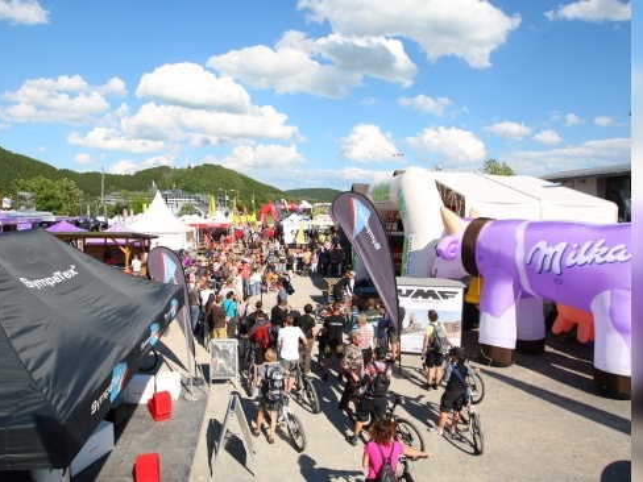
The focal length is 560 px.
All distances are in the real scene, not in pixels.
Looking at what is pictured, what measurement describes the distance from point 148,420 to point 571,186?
3705 centimetres

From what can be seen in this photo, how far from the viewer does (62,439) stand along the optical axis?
3488mm

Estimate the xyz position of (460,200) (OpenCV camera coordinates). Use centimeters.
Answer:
(407, -119, 1714)

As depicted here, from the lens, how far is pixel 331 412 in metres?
8.61

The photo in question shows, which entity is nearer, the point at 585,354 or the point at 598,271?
the point at 598,271

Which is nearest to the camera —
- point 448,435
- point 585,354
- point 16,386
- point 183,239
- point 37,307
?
point 16,386

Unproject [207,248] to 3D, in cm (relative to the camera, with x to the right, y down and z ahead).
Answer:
(-659, 42, 3193)

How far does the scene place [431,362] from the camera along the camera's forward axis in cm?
959

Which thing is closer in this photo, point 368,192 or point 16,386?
point 16,386

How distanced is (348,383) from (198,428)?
2.19 m

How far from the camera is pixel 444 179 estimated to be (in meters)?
18.4

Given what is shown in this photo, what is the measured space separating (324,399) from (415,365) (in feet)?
8.65

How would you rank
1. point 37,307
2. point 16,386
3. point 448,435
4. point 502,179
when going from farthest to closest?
point 502,179 → point 448,435 → point 37,307 → point 16,386

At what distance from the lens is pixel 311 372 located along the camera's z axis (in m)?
10.6

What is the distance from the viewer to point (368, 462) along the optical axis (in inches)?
222

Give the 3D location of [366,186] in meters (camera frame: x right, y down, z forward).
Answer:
(2.07, -2.55, 26.58)

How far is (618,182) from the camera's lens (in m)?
33.9

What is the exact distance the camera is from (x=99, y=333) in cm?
530

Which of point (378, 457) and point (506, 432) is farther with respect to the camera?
point (506, 432)

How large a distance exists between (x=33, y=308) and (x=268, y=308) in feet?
39.2

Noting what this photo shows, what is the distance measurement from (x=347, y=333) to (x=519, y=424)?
3.42 m

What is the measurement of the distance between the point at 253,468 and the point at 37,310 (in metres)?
3.29

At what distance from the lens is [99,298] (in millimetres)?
6447
